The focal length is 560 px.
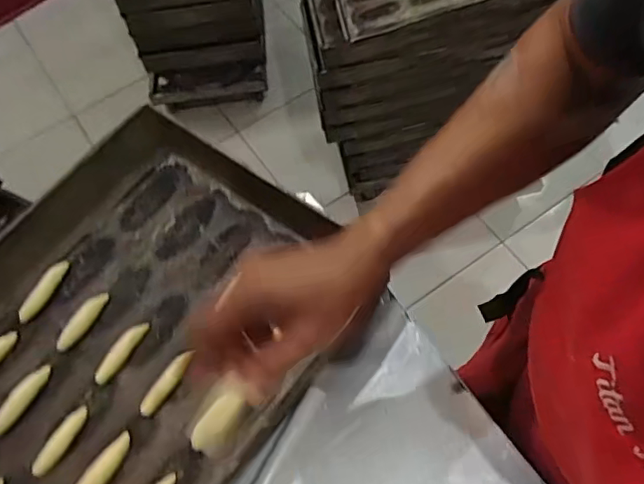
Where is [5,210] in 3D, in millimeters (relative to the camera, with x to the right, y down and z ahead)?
(-702, -68, 1323)

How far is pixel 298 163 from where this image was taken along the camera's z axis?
6.067ft

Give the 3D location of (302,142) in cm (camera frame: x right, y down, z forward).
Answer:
(-5.8, -31.1, 181.4)

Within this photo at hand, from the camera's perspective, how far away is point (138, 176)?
0.715 m

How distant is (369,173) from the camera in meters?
1.532

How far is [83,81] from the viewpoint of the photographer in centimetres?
199.6

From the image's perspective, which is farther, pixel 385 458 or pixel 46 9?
pixel 46 9

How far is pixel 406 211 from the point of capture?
0.421 m

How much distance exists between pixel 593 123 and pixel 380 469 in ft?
1.186

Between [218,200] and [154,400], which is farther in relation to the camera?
[218,200]

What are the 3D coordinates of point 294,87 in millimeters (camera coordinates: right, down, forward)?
(-82, -486, 1839)

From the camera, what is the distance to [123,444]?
56.0cm

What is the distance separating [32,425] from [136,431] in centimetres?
10.9

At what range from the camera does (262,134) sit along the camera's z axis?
6.023 feet

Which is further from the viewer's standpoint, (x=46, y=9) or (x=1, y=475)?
(x=46, y=9)

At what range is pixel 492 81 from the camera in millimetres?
431

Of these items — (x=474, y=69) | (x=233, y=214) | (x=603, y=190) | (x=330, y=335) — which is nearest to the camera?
(x=603, y=190)

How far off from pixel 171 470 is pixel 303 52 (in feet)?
5.007

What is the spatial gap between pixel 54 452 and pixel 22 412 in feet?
0.186

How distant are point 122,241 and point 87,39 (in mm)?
1528

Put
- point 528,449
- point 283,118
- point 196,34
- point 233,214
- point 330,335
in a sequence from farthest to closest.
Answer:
point 283,118 > point 196,34 > point 233,214 > point 528,449 > point 330,335

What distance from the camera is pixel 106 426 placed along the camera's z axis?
0.574 metres

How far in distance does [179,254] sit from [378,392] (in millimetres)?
276
